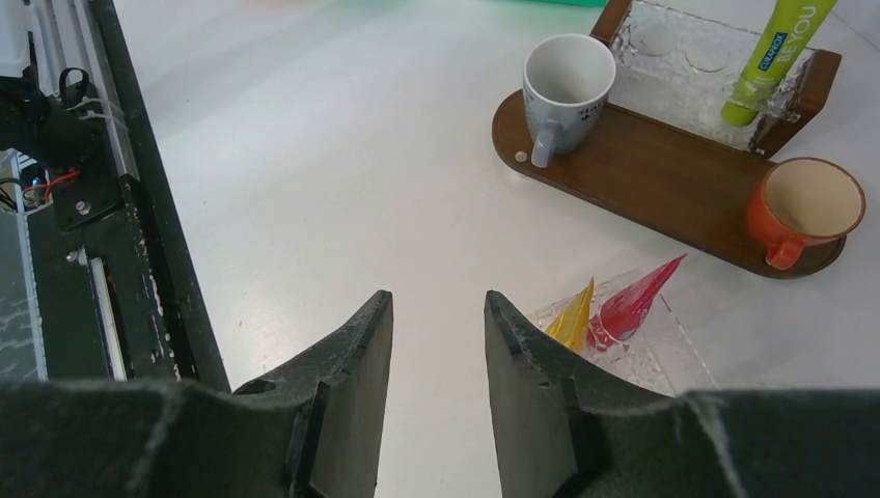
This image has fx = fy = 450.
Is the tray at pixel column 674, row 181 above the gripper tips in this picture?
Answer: yes
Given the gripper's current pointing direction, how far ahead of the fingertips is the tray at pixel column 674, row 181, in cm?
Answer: ~21.0 centimeters
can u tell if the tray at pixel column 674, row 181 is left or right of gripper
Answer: right
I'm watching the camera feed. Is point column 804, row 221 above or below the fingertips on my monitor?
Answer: above
